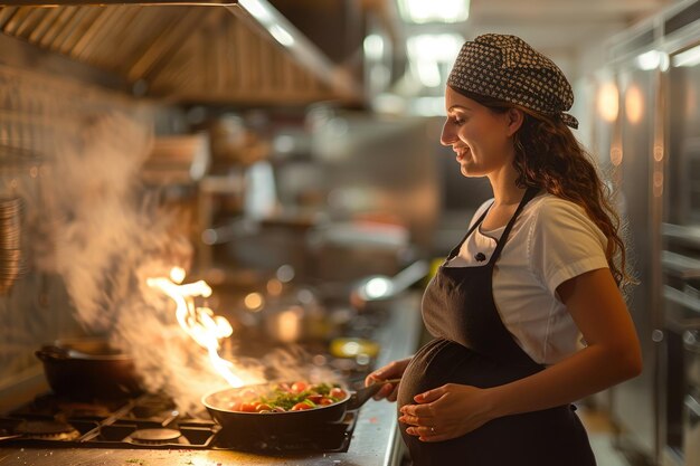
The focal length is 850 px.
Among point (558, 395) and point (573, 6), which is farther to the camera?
point (573, 6)

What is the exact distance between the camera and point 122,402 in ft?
7.37

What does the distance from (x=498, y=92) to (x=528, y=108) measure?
6 cm

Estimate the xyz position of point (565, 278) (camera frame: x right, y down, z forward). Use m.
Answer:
(0.36, 0.08, 1.41)

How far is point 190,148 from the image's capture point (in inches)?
133

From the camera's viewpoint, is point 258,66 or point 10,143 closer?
point 10,143

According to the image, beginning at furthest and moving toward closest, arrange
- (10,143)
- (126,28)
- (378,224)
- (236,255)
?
(378,224) > (236,255) > (126,28) > (10,143)

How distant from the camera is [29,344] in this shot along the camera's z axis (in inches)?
99.0

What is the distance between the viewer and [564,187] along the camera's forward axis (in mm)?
1559

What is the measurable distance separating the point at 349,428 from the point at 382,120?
5502mm

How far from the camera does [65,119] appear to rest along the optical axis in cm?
278

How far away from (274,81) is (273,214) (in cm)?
276

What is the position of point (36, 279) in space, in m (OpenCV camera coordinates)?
(-0.94, 0.14, 2.54)

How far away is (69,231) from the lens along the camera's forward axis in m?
2.73

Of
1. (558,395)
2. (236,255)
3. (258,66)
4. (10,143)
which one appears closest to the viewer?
(558,395)

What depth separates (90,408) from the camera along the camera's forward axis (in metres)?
2.18

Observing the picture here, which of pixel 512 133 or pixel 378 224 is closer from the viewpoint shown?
pixel 512 133

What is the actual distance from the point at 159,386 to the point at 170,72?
1.60 meters

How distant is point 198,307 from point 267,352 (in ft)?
1.70

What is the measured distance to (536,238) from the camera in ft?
4.88

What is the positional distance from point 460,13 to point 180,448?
316 centimetres

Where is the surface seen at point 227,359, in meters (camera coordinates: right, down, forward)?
(-0.38, 0.39, 2.62)

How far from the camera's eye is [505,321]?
154 cm
